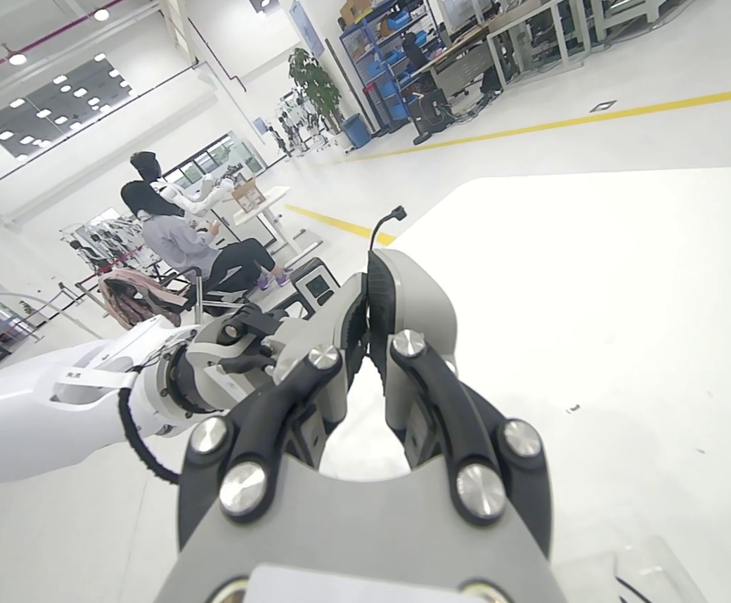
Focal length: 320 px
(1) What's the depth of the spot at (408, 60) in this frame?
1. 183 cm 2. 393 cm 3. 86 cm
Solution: 2.
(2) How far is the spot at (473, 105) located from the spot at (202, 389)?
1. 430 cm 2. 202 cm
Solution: 1.
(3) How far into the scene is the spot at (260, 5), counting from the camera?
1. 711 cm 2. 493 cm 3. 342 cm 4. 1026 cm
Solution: 2.
